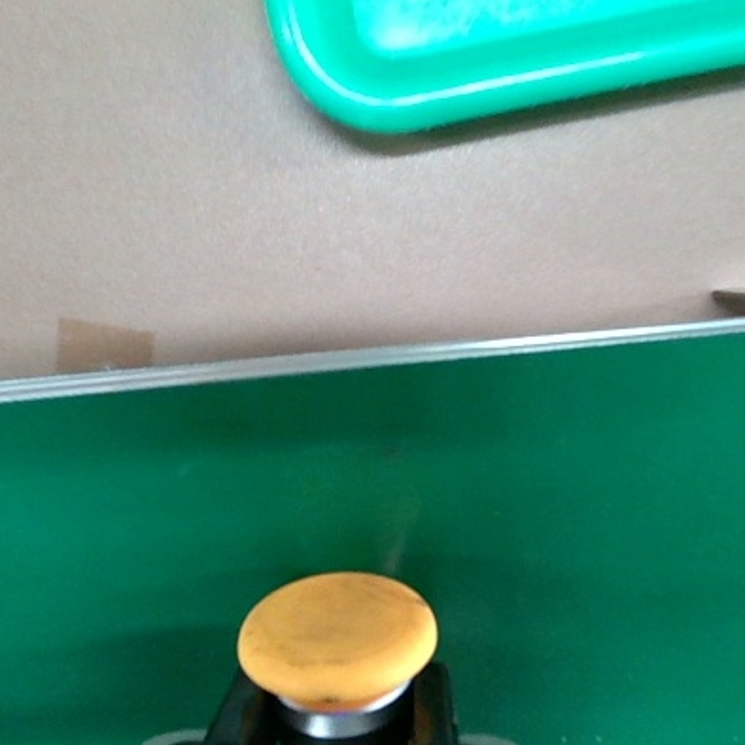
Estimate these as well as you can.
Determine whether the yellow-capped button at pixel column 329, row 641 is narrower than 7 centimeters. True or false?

True

